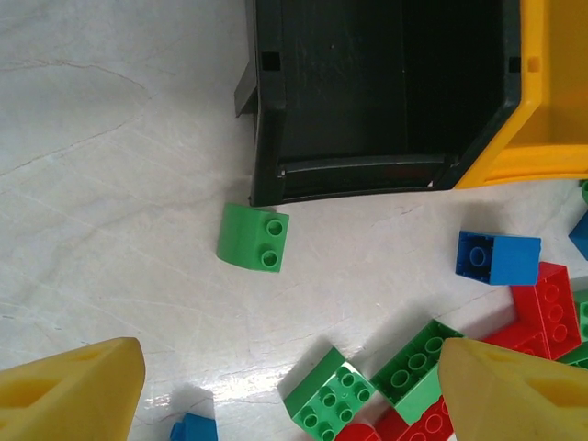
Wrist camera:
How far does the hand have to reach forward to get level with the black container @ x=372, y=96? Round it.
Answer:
17 cm
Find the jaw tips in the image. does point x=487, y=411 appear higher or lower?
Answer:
lower
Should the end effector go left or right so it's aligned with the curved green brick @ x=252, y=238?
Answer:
left
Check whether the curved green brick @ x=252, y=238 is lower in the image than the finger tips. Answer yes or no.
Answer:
no
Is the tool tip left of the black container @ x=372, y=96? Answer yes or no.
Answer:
yes
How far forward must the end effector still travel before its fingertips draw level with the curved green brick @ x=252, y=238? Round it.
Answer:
10 cm
